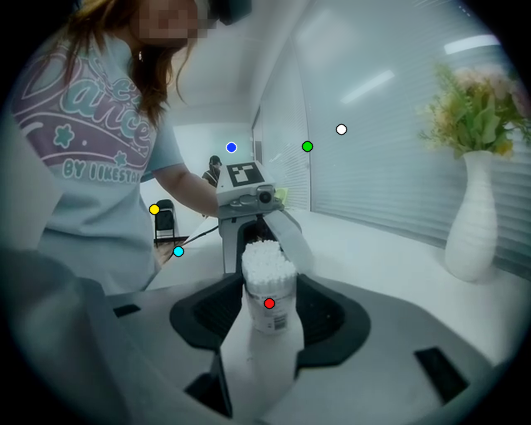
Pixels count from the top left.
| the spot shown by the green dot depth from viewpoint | 27 inches. |
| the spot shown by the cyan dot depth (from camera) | 11 inches. |
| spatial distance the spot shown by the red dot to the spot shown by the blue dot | 110 inches. |
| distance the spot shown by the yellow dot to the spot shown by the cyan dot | 117 inches. |
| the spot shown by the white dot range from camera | 17 inches. |
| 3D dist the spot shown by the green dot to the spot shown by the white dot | 10 inches. |
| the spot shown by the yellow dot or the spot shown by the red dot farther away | The spot shown by the yellow dot. |
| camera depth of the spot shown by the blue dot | 92 inches. |
